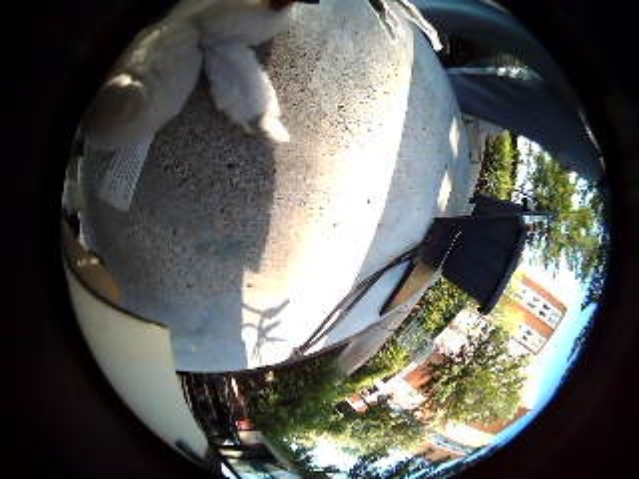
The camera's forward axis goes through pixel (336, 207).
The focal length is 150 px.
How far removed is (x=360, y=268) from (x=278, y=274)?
0.10 meters

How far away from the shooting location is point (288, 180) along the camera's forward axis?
0.09m

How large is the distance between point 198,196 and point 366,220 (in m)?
0.13

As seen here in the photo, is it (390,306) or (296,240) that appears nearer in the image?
(296,240)

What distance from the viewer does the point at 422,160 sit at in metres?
0.17

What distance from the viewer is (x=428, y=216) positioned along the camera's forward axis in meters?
0.24

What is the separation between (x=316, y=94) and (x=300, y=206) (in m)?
0.07

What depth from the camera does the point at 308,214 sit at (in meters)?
0.11

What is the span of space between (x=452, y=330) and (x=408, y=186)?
6.67 metres

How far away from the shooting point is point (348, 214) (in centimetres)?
12.9

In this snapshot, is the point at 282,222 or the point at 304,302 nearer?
the point at 282,222

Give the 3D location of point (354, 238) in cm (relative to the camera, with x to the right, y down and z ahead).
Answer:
(2.1, 1.8, 14.6)

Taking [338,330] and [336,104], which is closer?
[336,104]

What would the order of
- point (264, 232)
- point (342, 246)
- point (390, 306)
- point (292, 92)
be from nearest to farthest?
point (292, 92)
point (264, 232)
point (342, 246)
point (390, 306)

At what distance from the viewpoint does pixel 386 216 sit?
0.536ft

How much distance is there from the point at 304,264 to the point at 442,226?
0.29 meters

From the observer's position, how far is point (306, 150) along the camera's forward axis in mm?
88

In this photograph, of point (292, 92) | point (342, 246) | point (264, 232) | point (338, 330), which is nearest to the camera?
point (292, 92)

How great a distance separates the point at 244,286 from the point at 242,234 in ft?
0.15

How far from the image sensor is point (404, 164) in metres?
0.15

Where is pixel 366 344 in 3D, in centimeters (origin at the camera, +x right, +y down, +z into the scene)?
(61.8, 232.6, 226.6)

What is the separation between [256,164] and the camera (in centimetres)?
7.5

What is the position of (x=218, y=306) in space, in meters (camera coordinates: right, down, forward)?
(-0.092, 0.069, 0.091)
